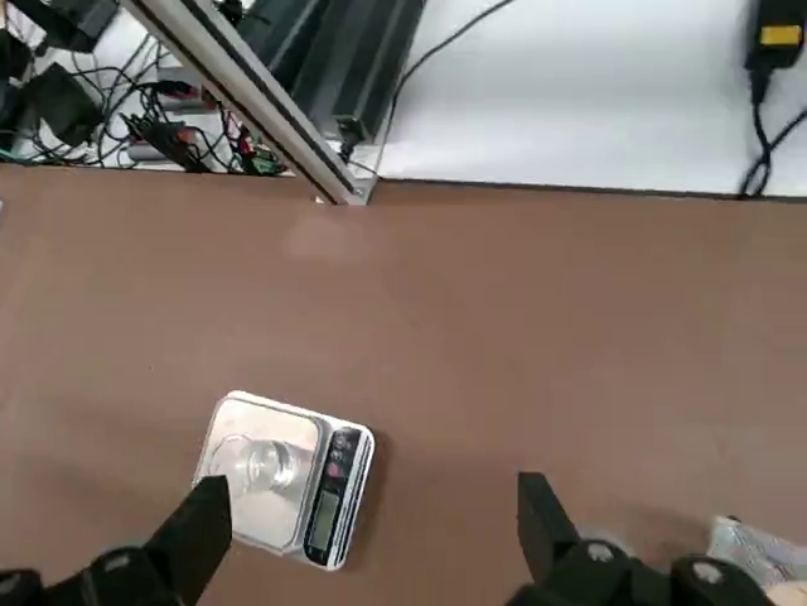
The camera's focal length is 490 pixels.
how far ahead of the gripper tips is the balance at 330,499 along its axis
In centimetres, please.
33.4 centimetres.
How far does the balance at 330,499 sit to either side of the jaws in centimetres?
7.0 centimetres to the left.
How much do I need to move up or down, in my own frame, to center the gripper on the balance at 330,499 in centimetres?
18.9 centimetres down.
